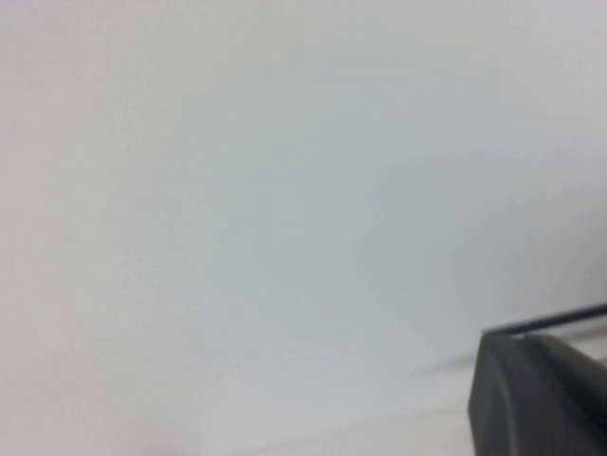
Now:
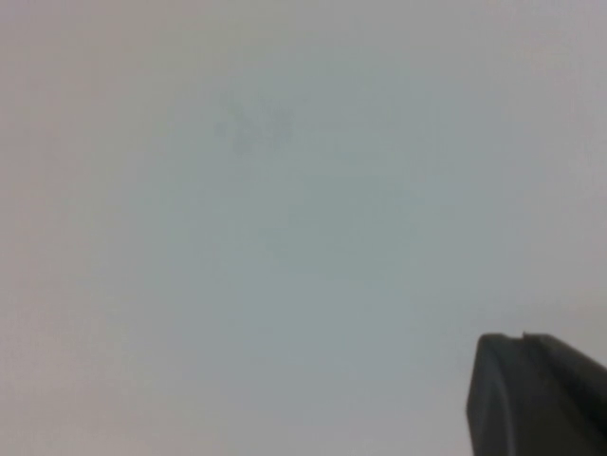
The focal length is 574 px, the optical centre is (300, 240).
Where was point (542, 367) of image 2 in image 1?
on the gripper
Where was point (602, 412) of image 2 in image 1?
on the gripper
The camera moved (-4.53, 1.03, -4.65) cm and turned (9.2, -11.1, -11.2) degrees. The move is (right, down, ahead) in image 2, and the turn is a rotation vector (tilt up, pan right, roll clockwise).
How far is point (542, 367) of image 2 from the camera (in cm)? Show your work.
In image 1: it moves with the camera, so can't triangulate
Estimated depth ~ 9.6 cm
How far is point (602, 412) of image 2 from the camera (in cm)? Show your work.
In image 1: it moves with the camera, so can't triangulate
Estimated depth ~ 8.6 cm
